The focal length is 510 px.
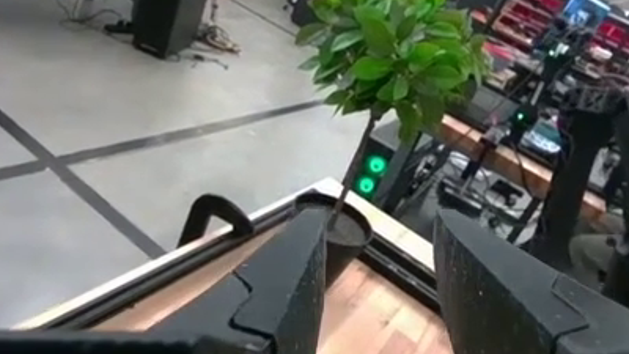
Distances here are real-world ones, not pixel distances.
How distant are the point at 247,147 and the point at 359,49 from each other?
8.611 feet

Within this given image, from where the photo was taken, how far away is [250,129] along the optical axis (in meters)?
3.35

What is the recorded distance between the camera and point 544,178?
1.74 meters

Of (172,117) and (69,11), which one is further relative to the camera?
(69,11)

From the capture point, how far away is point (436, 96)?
0.54 metres

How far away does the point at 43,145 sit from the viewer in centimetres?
239.5

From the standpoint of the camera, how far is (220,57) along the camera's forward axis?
14.292ft

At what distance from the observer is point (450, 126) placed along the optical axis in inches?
72.98

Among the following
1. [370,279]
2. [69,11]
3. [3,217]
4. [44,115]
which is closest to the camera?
[370,279]

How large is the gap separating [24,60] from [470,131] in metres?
2.63

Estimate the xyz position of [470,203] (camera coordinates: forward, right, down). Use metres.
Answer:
(2.809, 0.873, 0.147)

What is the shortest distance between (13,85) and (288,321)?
3.17m

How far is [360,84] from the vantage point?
543 millimetres

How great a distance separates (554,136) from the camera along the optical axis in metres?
2.02

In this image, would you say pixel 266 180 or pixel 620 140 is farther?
pixel 266 180

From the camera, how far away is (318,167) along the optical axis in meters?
3.24

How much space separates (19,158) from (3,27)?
5.167ft

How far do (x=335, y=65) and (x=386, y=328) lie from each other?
1.270 feet

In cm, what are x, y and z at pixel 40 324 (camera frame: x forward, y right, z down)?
(52.6, -27.2, 14.6)

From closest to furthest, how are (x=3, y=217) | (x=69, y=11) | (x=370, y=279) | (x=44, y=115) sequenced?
1. (x=370, y=279)
2. (x=3, y=217)
3. (x=44, y=115)
4. (x=69, y=11)

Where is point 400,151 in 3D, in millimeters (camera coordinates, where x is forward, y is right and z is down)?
(2206, 375, -112)

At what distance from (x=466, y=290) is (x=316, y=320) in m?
0.03
